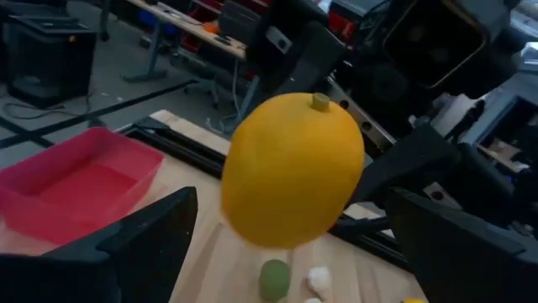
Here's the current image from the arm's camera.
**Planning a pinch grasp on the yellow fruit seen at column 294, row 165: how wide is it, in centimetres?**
4.9 centimetres

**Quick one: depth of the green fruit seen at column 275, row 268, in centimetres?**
39.0 centimetres

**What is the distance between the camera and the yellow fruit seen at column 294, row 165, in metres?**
0.090 metres

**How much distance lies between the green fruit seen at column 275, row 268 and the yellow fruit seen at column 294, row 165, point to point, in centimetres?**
34.0 centimetres

